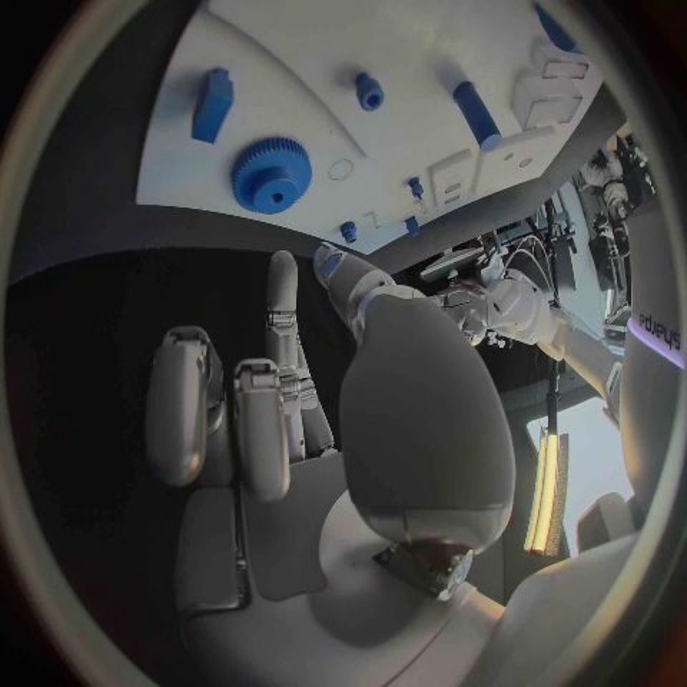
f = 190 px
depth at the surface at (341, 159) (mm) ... 142
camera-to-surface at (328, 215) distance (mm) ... 223
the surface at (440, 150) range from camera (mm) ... 147
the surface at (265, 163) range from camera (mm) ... 105
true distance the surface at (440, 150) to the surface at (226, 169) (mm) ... 201
